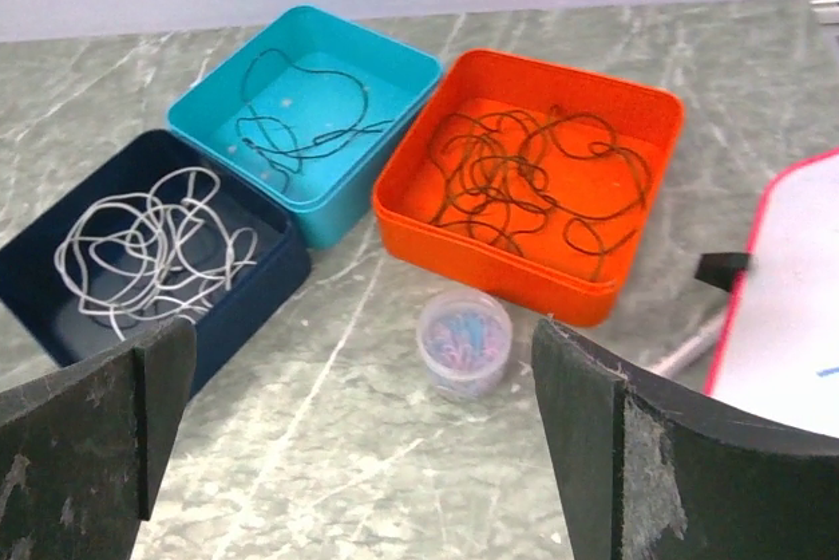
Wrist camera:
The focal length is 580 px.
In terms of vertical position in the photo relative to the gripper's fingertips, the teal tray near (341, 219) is further up.
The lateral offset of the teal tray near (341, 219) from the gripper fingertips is 28 millimeters left.
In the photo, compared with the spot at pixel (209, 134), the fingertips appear lower.
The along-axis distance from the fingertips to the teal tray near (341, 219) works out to 241 millimeters.
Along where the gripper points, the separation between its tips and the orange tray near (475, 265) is 180 millimeters.
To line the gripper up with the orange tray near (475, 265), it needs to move 70 millimeters right.
